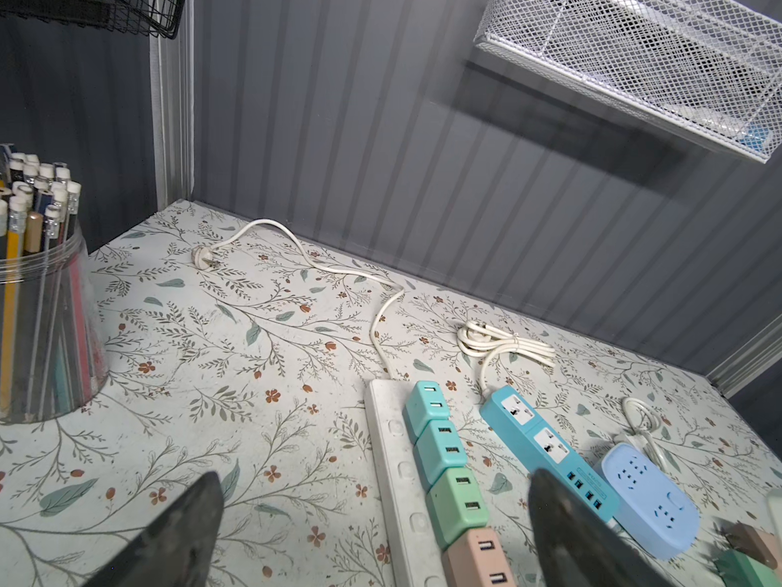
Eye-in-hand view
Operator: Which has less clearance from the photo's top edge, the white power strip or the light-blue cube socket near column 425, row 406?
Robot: the light-blue cube socket
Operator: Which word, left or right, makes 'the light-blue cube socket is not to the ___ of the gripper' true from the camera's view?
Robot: left
